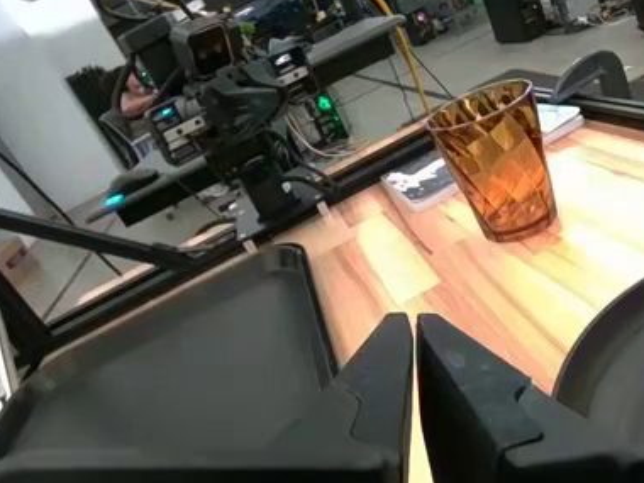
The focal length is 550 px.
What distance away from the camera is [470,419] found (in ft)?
0.222

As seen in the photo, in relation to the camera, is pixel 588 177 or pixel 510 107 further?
pixel 588 177

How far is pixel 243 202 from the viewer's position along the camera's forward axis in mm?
823

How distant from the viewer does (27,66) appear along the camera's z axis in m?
5.464

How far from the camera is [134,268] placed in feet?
2.853

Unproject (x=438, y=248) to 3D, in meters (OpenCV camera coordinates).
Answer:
(0.108, 0.006, 0.498)

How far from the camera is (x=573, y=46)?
3.871 m

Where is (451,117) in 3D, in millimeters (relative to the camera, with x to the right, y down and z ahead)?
(111, -105, 458)

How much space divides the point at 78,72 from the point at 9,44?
2.028 feet

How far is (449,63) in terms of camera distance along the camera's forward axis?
502.3 cm

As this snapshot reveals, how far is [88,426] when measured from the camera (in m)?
0.508

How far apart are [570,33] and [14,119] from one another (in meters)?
5.183

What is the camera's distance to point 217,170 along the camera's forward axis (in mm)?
699

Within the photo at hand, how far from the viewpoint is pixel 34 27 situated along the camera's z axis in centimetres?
539.3

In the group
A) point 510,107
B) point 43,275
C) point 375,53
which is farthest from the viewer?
point 43,275

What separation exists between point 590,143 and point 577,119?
0.051 meters

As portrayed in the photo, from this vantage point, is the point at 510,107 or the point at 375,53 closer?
the point at 510,107

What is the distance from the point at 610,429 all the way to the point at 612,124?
0.417m

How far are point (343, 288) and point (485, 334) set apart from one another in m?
0.177

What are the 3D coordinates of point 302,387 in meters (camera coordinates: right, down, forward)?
(-0.013, 0.108, 0.407)

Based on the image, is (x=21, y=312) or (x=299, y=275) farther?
(x=21, y=312)

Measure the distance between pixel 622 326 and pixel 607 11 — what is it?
4.765 meters

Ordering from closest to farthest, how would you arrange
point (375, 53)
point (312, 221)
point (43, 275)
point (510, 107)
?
point (510, 107) < point (312, 221) < point (375, 53) < point (43, 275)
